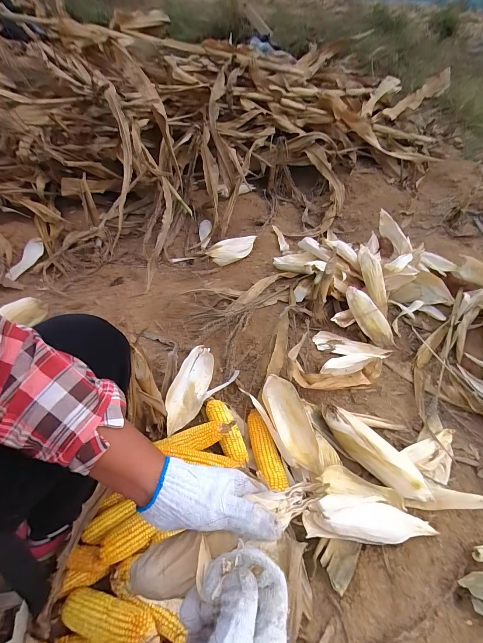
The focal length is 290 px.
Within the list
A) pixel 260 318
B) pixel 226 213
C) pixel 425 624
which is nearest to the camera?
pixel 425 624

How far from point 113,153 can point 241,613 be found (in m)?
1.305

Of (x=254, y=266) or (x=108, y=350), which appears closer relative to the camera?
(x=108, y=350)

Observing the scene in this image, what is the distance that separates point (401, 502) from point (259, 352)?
17.36 inches

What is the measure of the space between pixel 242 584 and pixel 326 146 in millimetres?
1588

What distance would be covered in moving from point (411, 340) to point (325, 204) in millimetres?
769

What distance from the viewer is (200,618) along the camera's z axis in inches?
9.28

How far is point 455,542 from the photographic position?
0.575 metres

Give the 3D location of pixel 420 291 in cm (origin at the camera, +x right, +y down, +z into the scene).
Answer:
(62.4, -10.4, 102.9)

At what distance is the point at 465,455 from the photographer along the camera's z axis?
730 millimetres

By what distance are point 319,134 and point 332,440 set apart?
1.259 meters

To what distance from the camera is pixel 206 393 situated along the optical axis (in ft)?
2.345

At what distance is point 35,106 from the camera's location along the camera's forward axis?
100.4cm

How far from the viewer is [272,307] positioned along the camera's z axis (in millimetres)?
886

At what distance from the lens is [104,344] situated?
0.430 metres

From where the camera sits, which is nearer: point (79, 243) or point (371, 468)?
point (371, 468)

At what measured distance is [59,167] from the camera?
3.753 feet

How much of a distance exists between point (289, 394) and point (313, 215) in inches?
37.96

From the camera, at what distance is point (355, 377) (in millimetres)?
777

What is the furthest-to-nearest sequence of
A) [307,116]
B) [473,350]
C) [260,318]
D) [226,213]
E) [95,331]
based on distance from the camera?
[307,116] > [226,213] > [473,350] > [260,318] > [95,331]

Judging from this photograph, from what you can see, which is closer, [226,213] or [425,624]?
[425,624]

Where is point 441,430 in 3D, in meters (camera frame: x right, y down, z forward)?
(0.500, 0.272, 0.736)

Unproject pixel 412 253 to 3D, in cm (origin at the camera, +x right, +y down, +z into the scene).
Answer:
(58.5, -23.4, 101.0)
